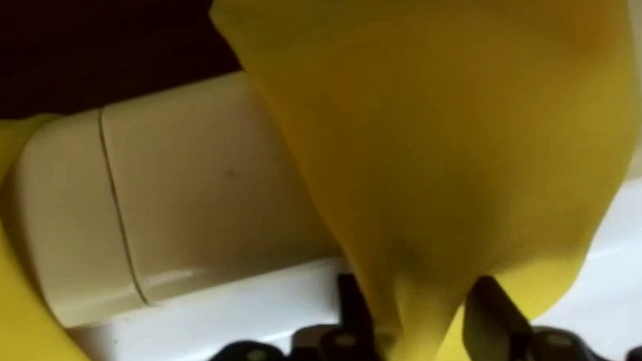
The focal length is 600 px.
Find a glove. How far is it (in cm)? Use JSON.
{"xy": [444, 77], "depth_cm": 13.9}
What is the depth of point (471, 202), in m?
0.141
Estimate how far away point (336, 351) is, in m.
0.123
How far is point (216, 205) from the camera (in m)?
0.152
